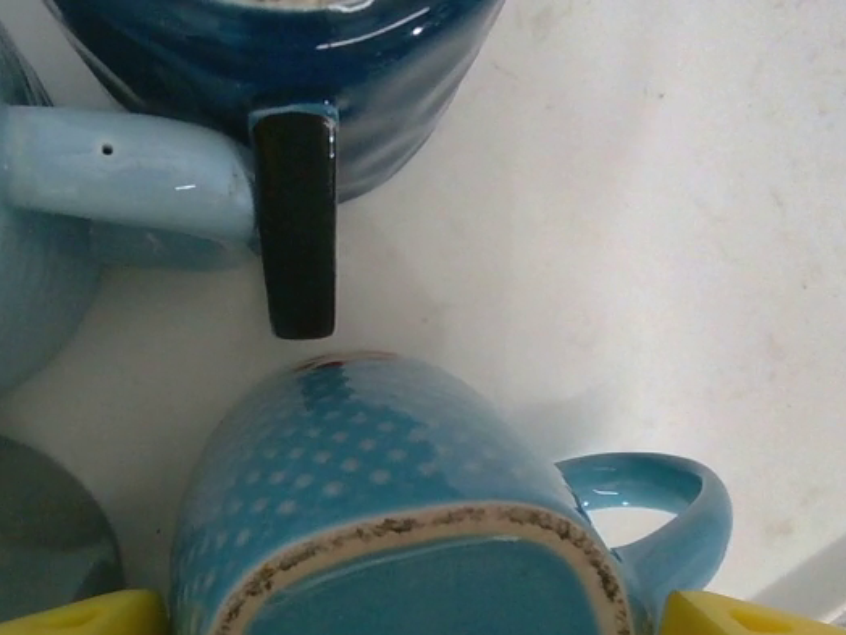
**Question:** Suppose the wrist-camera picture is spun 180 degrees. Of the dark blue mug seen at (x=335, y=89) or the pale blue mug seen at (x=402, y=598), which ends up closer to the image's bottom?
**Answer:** the dark blue mug

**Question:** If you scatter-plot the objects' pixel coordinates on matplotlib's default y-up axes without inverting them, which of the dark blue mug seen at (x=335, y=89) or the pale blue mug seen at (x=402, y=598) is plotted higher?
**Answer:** the pale blue mug

